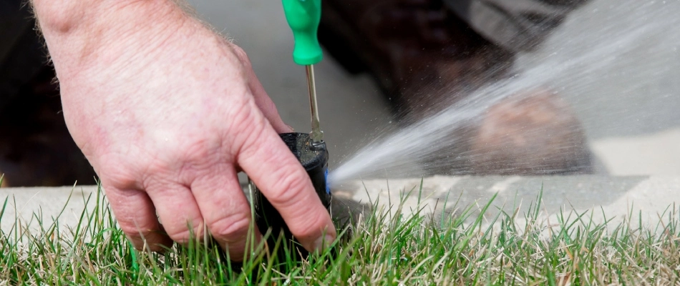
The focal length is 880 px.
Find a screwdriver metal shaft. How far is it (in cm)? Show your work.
Position in the image: (313, 106)
Endpoints: (308, 64), (317, 142)
Size in the image = √((317 - 308)² + (142 - 64)²) = 79 px
Actual size ≈ 4.4 cm
Depth = focal length · actual size / size in the image = 880 · 4.4 / 79 = 49.0 cm
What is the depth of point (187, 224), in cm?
45.8
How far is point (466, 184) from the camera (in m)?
0.64
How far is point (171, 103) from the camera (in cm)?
44.9
